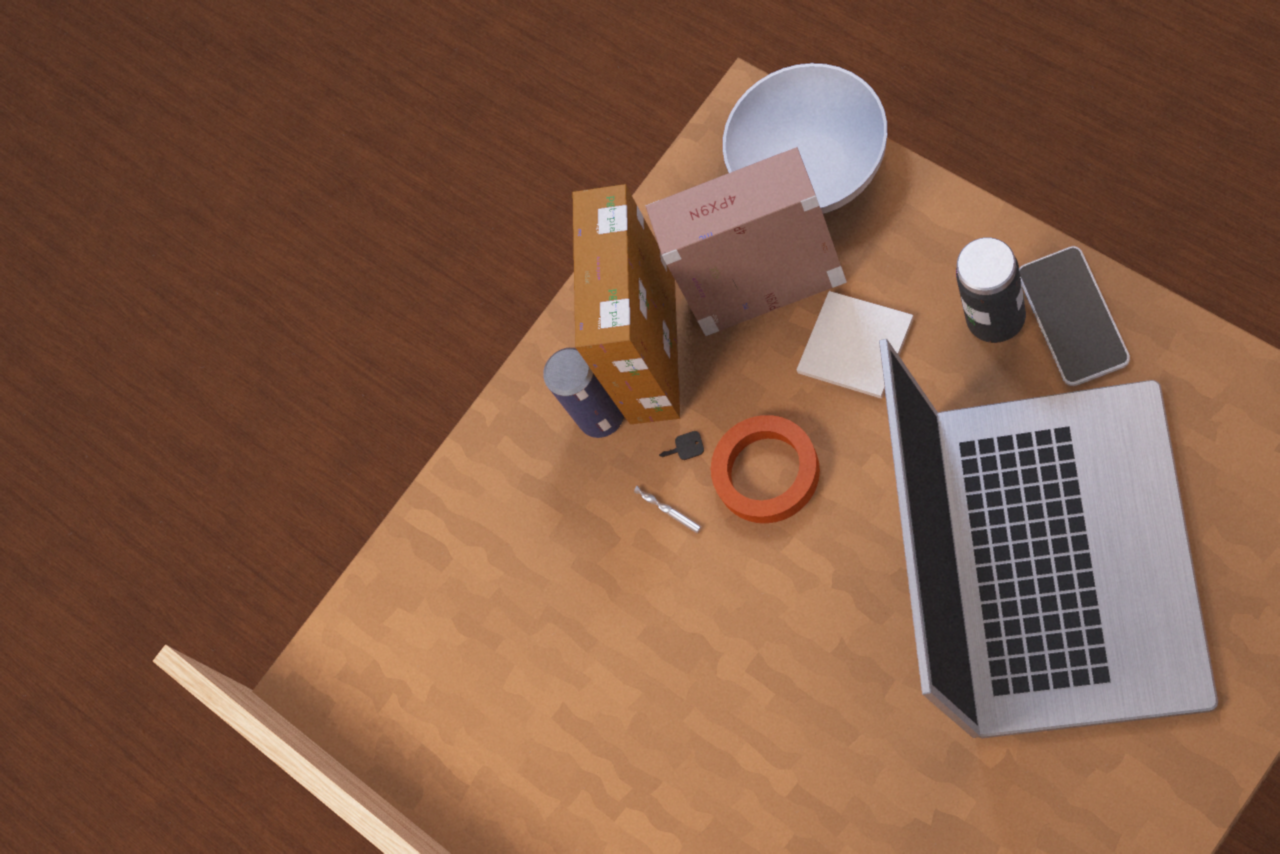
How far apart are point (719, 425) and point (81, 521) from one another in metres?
1.457

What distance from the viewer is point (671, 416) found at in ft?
6.652

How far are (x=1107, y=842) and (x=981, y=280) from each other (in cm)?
54.6

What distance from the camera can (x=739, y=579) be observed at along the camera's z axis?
6.419ft

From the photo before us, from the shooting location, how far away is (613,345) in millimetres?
1850

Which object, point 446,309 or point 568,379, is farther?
point 446,309

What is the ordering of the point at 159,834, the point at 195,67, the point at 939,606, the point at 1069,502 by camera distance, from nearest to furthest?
the point at 939,606 → the point at 1069,502 → the point at 159,834 → the point at 195,67

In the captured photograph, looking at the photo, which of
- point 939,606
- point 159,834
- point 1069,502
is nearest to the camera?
point 939,606

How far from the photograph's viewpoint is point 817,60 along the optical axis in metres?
3.047

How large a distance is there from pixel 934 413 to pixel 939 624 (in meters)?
0.273

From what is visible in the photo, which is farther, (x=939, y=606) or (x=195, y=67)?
(x=195, y=67)

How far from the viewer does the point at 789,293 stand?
6.652 ft

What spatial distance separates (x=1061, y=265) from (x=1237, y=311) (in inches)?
33.84

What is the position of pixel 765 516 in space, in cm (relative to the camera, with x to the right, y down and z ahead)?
(12.8, 9.1, 194.9)

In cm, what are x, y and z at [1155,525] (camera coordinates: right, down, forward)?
(50.2, 9.6, 185.9)

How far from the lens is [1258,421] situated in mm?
1882

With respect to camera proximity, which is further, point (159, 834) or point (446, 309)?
point (446, 309)

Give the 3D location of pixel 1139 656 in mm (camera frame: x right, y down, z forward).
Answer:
(476, 219, 1819)

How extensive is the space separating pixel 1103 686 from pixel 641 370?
0.542 meters

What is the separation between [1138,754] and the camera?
1.799 metres

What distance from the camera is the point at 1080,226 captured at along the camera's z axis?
9.308 feet

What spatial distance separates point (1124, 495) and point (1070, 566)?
9.0 cm

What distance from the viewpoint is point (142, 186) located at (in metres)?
3.288
